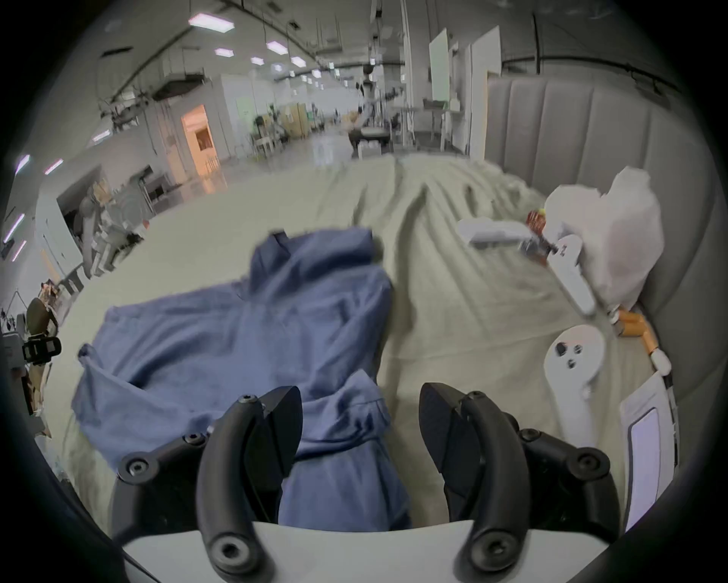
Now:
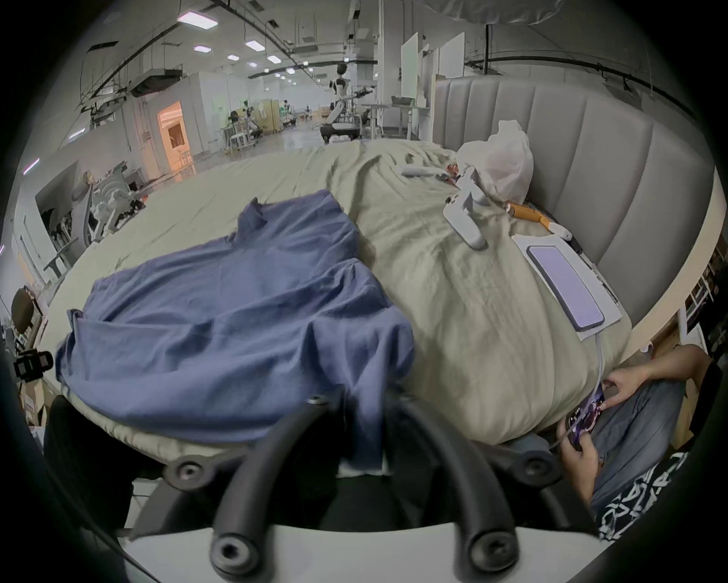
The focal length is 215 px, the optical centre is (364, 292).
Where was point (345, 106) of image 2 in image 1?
[373, 110]
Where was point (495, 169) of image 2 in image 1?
[618, 262]
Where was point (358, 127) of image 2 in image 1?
[388, 133]
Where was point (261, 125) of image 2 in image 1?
[289, 129]
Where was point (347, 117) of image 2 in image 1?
[376, 122]
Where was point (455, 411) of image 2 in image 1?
out of view
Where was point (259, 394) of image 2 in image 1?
out of view
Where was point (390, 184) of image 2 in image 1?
[454, 273]
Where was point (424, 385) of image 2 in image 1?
out of view
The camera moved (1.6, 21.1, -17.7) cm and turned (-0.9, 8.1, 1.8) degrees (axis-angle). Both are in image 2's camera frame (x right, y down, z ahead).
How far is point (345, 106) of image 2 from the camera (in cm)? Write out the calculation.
Match in image 1: (373, 110)
Lens distortion: too large to triangulate
Estimated depth ≈ 288.6 cm
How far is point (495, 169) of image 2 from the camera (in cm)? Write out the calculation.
Match in image 1: (618, 262)
Lens distortion: too large to triangulate
Estimated depth ≈ 35.9 cm
